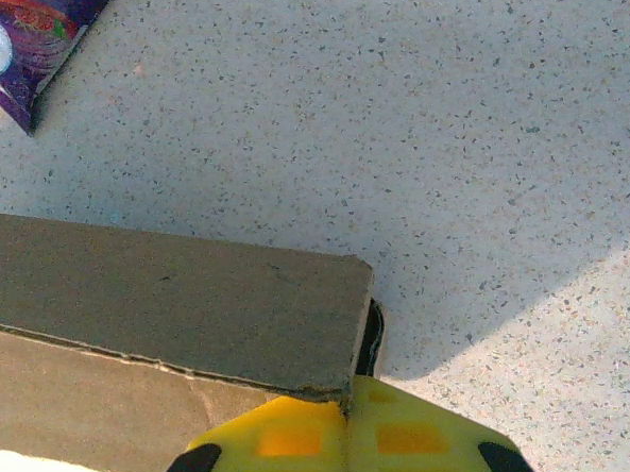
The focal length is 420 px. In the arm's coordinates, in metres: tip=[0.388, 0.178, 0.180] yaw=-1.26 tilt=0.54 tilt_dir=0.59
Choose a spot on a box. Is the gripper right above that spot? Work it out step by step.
Box: at (142, 338)
Going straight down, the gripper lands at: (391, 314)
Error right in the picture ≈ -0.037 m
Error up in the picture ≈ 0.016 m, ignoring height (the point only appears below the landing spot because of the viewpoint)
Picture right, in the arm's axes = (cos(yaw), sin(yaw)) = (cos(-1.26), sin(-1.26)) = (0.306, -0.952)
Picture up, in the arm's axes = (-sin(yaw), cos(yaw)) = (0.952, 0.306)
Move = error right · picture right + error up · picture up = -0.037 · (0.306, -0.952) + 0.016 · (0.952, 0.306) = (0.004, 0.040) m
Target = tip + move = (0.388, 0.178) + (0.004, 0.040) = (0.392, 0.218) m
Length of the move = √(0.004² + 0.040²) = 0.040 m
Lined up (within 0.02 m)? 0.040 ≥ 0.02, so no
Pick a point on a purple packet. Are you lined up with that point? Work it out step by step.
Purple packet: at (46, 19)
Going straight down, the gripper lands at: (391, 314)
Error right in the picture ≈ -0.225 m
Error up in the picture ≈ 0.199 m
Picture right, in the arm's axes = (cos(yaw), sin(yaw)) = (cos(-1.26), sin(-1.26)) = (0.306, -0.952)
Picture up, in the arm's axes = (-sin(yaw), cos(yaw)) = (0.952, 0.306)
Move = error right · picture right + error up · picture up = -0.225 · (0.306, -0.952) + 0.199 · (0.952, 0.306) = (0.121, 0.275) m
Target = tip + move = (0.388, 0.178) + (0.121, 0.275) = (0.509, 0.453) m
Length of the move = √(0.121² + 0.275²) = 0.300 m
Lined up (within 0.02 m)? 0.300 ≥ 0.02, so no
